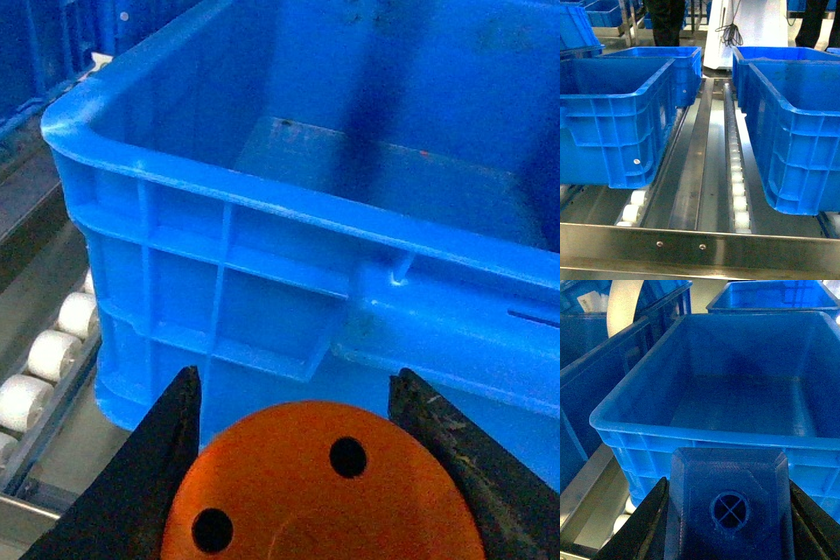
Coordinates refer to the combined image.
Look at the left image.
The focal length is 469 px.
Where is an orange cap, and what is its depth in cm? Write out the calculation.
Location: (322, 496)
Endpoints: (182, 480), (453, 480)
Apparent size = 453 - 182 = 271 px
Real size: about 4.1 cm
Depth = focal length * real size / apparent size = 469 * 4.1 / 271 = 7.1 cm
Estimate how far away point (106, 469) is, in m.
0.070
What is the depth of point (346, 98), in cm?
49.8
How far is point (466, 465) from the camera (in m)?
0.070
